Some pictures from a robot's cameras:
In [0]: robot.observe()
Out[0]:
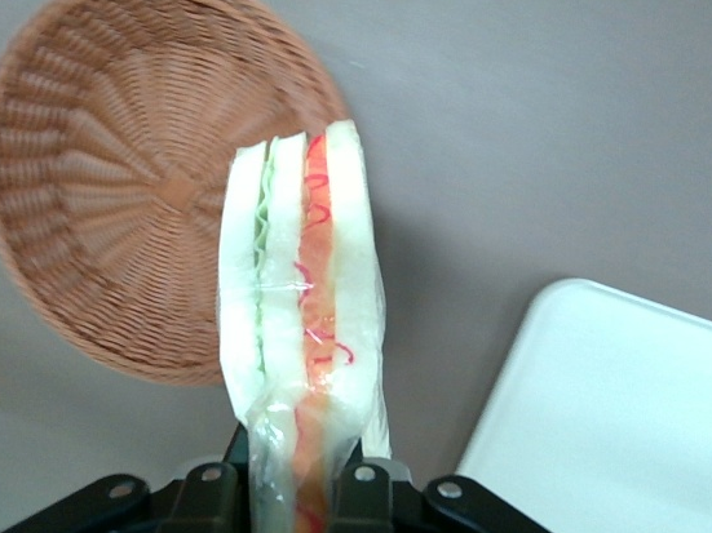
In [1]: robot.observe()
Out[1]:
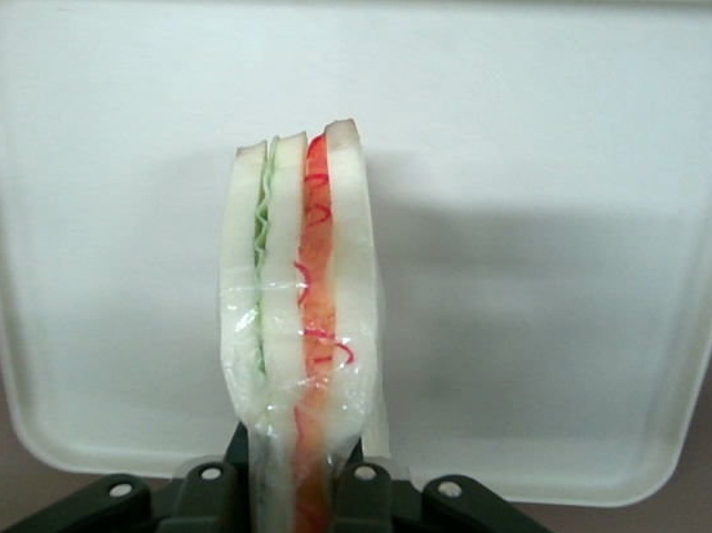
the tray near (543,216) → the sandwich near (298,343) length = 6.4 in.
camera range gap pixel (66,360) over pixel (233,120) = 1.7 in.
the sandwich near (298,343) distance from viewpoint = 5.4 in.
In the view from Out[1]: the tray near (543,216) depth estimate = 9.8 in.
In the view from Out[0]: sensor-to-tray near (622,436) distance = 15.9 in.
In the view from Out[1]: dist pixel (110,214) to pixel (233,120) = 3.2 in.
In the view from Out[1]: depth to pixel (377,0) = 8.8 in.
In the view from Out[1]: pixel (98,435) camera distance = 11.7 in.
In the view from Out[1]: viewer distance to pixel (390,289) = 10.3 in.
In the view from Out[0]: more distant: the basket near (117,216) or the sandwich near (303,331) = The basket.
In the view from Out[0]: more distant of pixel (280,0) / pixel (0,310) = Pixel (0,310).
